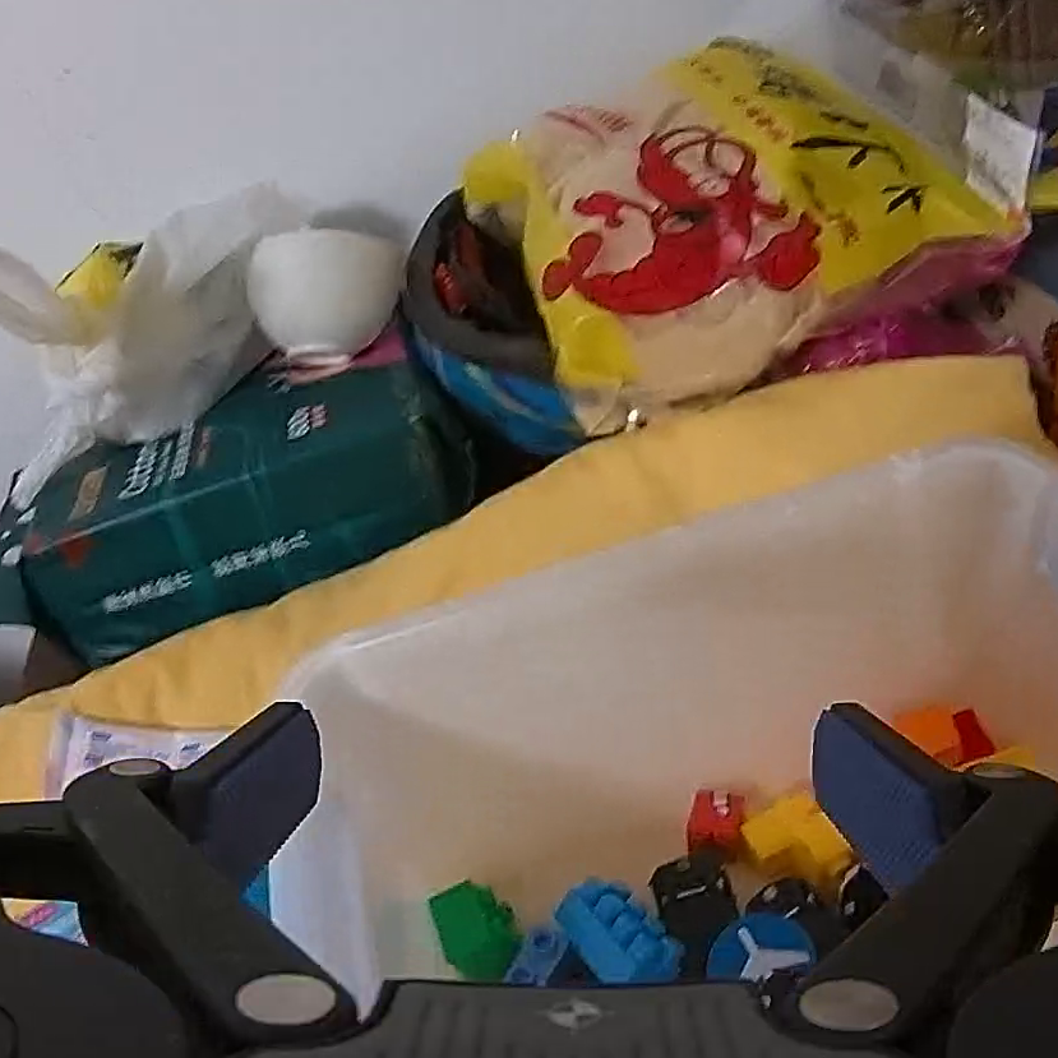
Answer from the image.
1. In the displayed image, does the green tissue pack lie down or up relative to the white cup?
Down
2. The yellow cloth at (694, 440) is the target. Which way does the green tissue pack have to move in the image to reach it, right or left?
Right
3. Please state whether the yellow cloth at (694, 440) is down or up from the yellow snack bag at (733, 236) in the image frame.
Down
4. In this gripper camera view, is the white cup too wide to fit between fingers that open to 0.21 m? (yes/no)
No
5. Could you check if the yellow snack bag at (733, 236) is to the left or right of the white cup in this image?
Right
